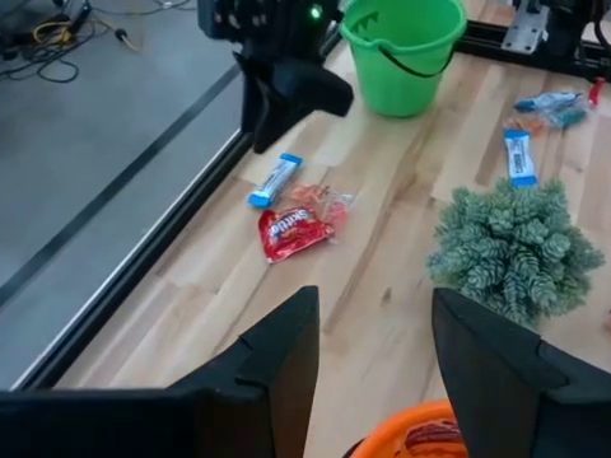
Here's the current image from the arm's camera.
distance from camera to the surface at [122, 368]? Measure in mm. 450 mm
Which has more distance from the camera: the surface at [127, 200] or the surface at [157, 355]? The surface at [127, 200]
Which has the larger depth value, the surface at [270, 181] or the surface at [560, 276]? The surface at [270, 181]
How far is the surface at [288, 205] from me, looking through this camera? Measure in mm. 543 mm
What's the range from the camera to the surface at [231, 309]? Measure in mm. 471 mm
